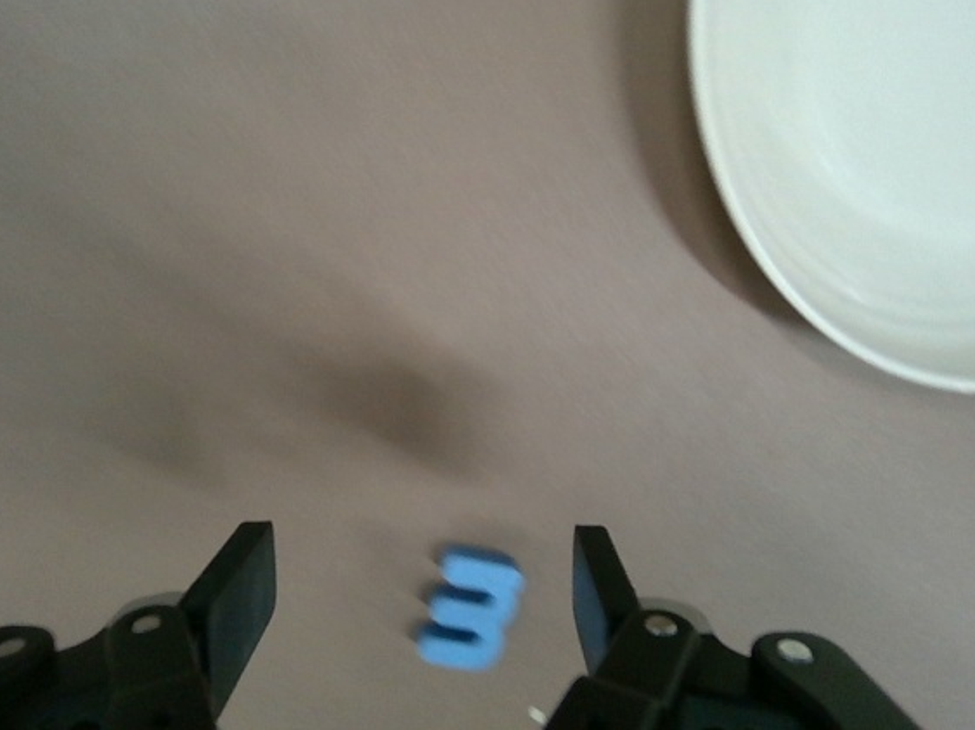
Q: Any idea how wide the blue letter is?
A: 0.027 metres
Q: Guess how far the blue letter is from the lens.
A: 0.205 metres
